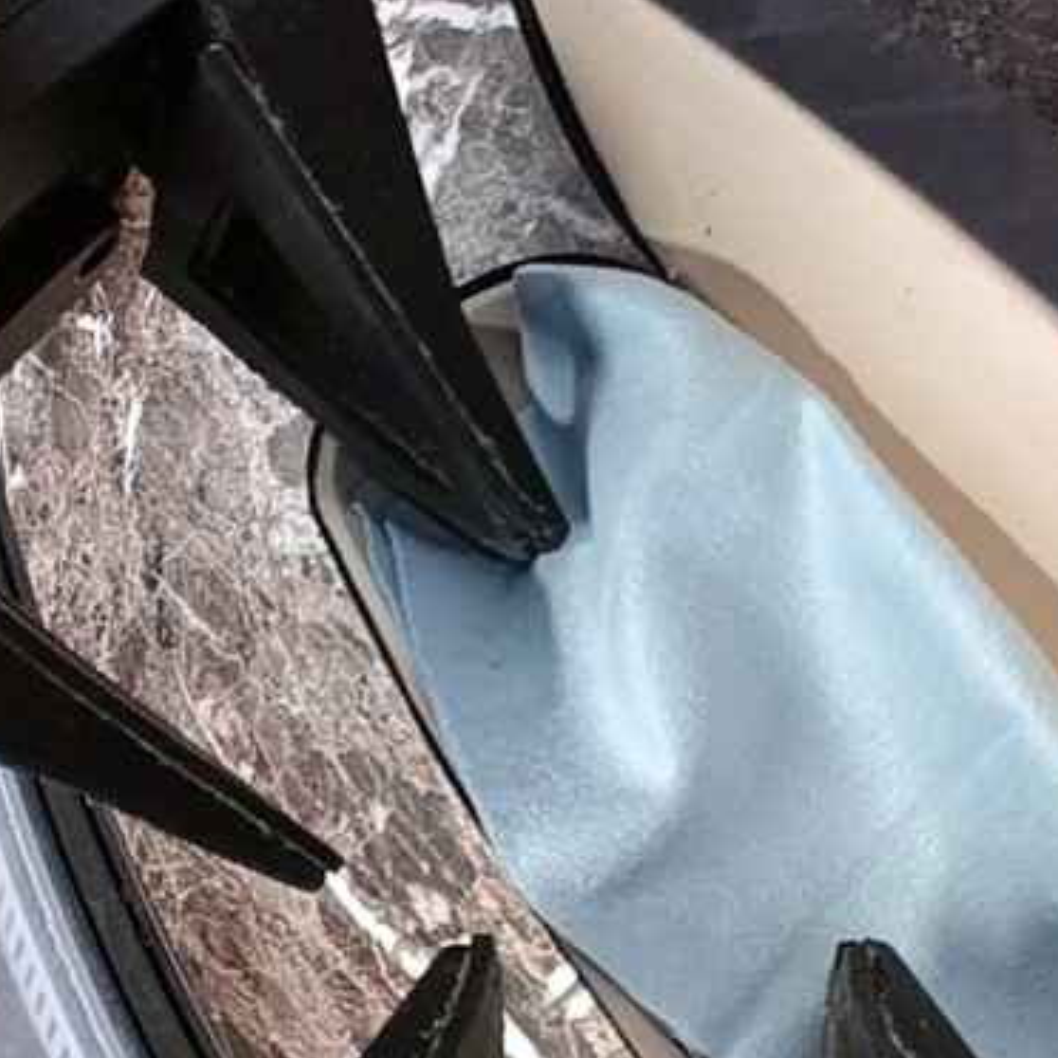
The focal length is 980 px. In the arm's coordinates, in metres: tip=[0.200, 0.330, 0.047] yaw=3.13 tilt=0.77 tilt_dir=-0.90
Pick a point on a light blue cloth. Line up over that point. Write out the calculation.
Light blue cloth: at (755, 735)
Where the gripper would land: (665, 989)
Offset right in the picture ≈ 0.005 m
Offset up in the picture ≈ 0.027 m
Picture right, in the arm's axes = (cos(yaw), sin(yaw)) = (cos(3.13), sin(3.13)) = (-1.000, 0.012)
Picture up, in the arm's axes = (-sin(yaw), cos(yaw)) = (-0.012, -1.000)
Move = offset right · picture right + offset up · picture up = 0.005 · (-1.000, 0.012) + 0.027 · (-0.012, -1.000) = (-0.005, -0.027) m
New position = tip + move = (0.200, 0.330) + (-0.005, -0.027) = (0.195, 0.303) m
Distance to move = √((-0.005)² + (-0.027)²) = 0.027 m
Lined up to begin with (within 0.02 m)? 0.027 ≥ 0.02, so no
